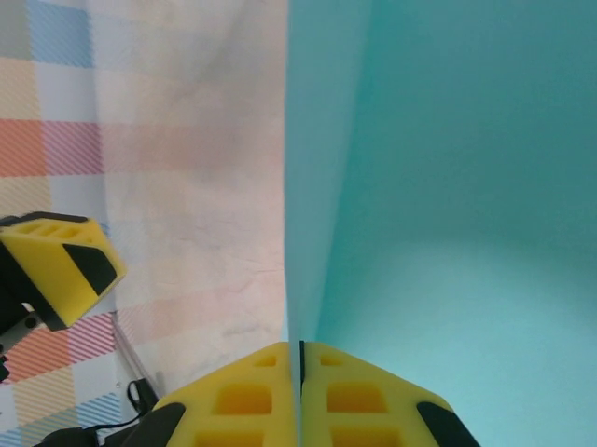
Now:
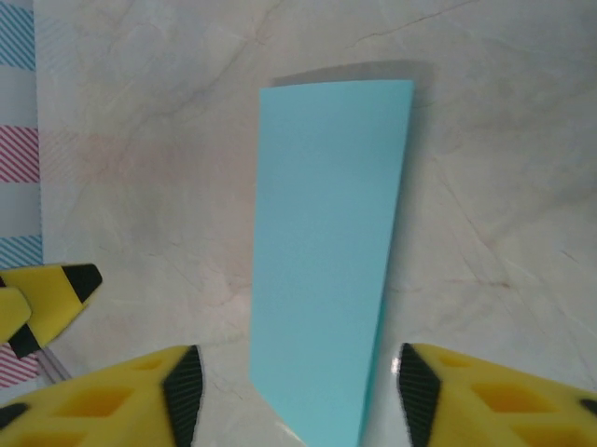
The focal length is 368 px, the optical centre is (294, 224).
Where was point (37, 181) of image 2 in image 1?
[96, 172]
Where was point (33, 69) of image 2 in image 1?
[88, 67]
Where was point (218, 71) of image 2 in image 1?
[218, 41]
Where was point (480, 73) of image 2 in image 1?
out of view
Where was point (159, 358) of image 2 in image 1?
on the gripper
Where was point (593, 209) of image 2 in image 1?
out of view
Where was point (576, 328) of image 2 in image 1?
out of view
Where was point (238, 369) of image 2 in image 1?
hidden
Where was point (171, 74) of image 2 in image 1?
[180, 52]
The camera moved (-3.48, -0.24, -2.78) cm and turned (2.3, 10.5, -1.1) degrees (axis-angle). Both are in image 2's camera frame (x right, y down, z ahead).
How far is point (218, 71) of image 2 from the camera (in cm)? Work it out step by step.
Same point in image 1: (218, 41)
Lens distortion: small
Corrected for the turn = (218, 41) rotated by (-2.3, -10.5, 1.1) degrees = (150, 47)
Parallax in x = 150 - 218 = -68 px
Pixels from centre = 150 - 294 = -144 px
Depth = (focal length * move right - pixels from centre * move ahead) / parallax = (368 * (-3.48) - (-144) * (-2.78)) / (-68) = (-1280.64 - 400.32) / (-68) = -1680.96 / (-68) = 24.7 cm
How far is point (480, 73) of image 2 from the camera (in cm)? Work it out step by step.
Same point in image 1: out of view, so can't triangulate
Estimated depth ≈ 14.1 cm
